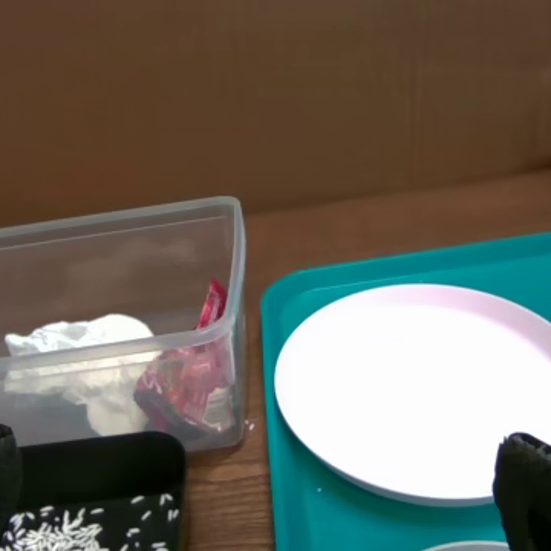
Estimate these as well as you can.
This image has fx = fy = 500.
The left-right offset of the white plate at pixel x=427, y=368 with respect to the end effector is 11 centimetres right.
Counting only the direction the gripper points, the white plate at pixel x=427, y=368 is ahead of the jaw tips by 20 centimetres.
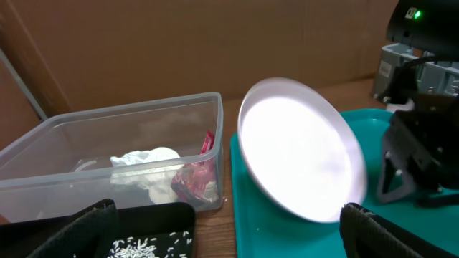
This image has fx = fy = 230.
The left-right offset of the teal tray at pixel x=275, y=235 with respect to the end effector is 5 centimetres right.
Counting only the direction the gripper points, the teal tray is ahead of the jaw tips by 11 centimetres.
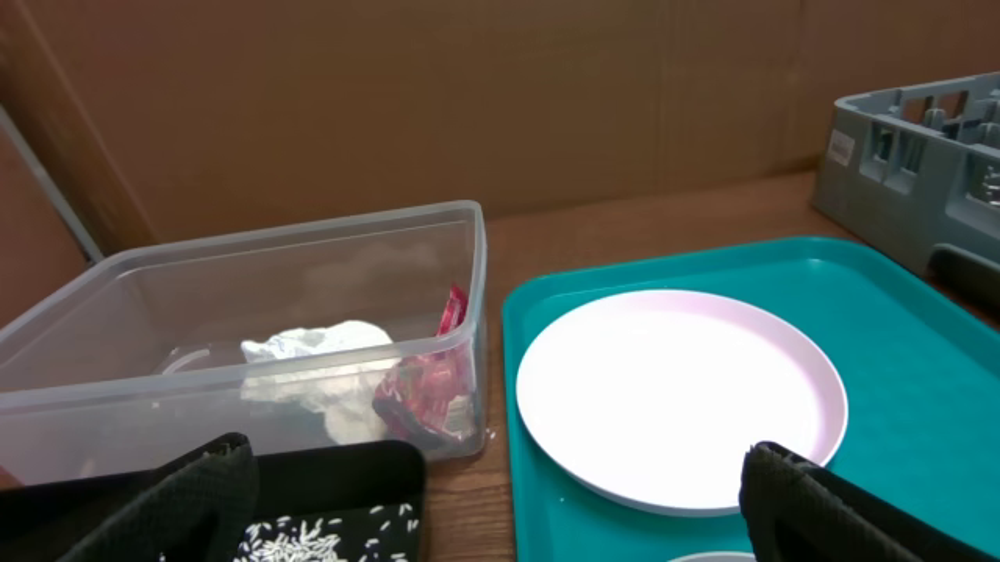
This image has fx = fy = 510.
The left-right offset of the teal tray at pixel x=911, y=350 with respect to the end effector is 26 centimetres right.
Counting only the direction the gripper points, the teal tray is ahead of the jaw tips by 20 centimetres.
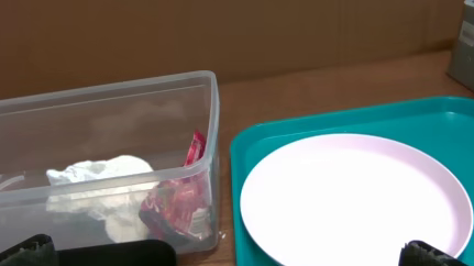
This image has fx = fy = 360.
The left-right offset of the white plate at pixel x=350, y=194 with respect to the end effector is 11 centimetres right.
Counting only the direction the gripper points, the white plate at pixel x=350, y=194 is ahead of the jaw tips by 20 centimetres.
